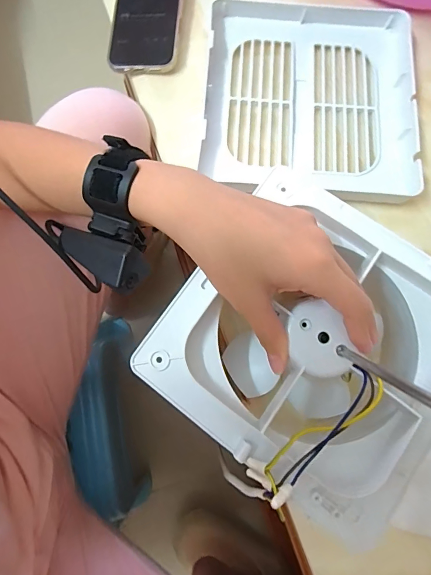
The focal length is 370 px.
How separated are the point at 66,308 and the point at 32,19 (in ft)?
3.47

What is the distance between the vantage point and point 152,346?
0.898ft

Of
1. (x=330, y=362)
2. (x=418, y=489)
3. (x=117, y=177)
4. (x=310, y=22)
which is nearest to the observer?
(x=117, y=177)

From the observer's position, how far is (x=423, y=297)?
0.29m

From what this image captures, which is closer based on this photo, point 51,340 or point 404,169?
point 404,169

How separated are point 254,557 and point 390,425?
21.78 inches

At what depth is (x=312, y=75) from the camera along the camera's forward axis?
36.5cm

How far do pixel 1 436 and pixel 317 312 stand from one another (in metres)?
0.33

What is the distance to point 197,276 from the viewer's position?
0.28 m

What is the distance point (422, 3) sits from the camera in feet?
1.22

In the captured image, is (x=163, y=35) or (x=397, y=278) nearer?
(x=397, y=278)

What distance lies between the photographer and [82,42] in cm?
104.5

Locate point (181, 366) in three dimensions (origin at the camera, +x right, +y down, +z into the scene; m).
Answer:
(-0.026, 0.053, 0.275)

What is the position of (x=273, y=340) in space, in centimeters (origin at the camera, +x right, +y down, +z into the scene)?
(3.6, 3.1, 25.7)

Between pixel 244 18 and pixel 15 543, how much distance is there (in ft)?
1.76

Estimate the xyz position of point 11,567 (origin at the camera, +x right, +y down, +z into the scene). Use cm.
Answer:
(-16.8, 22.2, 32.4)

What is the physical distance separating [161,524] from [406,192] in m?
0.66

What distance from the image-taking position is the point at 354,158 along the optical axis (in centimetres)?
35.3

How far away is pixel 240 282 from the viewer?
227mm

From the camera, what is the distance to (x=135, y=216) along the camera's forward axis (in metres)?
0.23

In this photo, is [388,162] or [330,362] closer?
[330,362]

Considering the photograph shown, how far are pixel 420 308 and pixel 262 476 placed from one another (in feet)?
0.53

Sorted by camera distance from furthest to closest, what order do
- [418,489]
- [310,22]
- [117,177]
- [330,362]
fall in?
[310,22] > [418,489] > [330,362] > [117,177]
